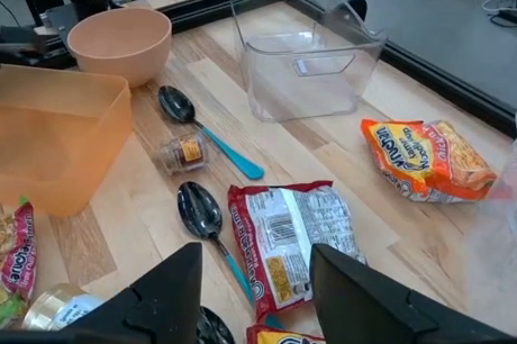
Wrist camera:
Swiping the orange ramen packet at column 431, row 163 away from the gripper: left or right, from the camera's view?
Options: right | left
right
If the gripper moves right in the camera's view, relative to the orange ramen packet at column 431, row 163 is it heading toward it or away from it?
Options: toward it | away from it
toward it
